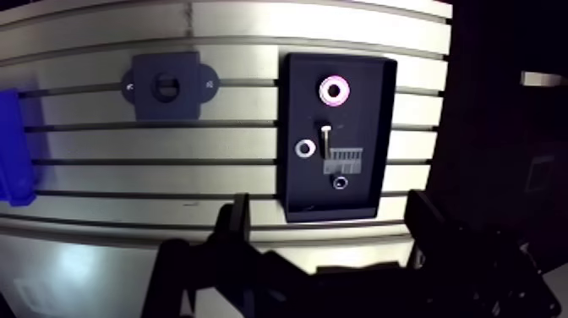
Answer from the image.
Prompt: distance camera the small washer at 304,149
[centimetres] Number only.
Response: 39.8

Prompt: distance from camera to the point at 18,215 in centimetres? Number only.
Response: 41.5

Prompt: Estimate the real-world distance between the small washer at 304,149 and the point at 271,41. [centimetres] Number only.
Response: 13.7

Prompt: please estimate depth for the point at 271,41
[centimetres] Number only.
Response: 35.6

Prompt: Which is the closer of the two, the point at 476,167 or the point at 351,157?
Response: point at 351,157

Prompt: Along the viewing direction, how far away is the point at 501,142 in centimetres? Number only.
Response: 149.9

